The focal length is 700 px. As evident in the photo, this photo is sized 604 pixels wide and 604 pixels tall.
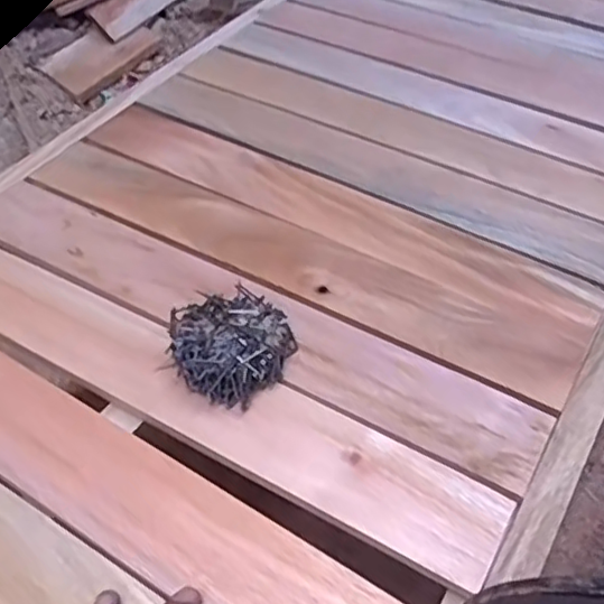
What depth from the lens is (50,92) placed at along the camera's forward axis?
1.381 m

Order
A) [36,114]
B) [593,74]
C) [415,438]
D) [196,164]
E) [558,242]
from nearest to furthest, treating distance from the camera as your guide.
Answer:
[415,438], [558,242], [196,164], [593,74], [36,114]

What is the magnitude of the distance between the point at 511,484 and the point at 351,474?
10.5 cm

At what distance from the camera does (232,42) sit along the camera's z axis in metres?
0.865

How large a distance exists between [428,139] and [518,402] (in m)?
0.330

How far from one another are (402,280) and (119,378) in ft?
0.787

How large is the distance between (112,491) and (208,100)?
0.476 meters

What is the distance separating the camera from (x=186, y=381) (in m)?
0.500

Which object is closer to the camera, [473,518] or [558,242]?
[473,518]

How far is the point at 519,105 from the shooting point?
765mm

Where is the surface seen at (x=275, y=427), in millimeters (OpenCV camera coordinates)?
(-19, 87, 485)

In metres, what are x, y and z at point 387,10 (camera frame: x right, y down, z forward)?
(0.114, -0.390, 0.927)

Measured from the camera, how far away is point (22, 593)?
1.346 feet

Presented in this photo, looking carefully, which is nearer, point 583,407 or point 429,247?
point 583,407

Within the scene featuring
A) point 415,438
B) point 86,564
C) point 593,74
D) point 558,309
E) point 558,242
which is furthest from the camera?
point 593,74

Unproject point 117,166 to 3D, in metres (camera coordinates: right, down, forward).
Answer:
(-0.182, -0.134, 0.685)

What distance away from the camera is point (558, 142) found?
0.719m

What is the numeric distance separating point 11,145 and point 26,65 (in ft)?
0.658

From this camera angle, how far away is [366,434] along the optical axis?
0.480m

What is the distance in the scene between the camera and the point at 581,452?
18.84 inches

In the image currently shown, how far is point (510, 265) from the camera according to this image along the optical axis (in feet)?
1.966

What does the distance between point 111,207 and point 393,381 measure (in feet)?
1.031

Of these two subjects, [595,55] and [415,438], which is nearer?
[415,438]
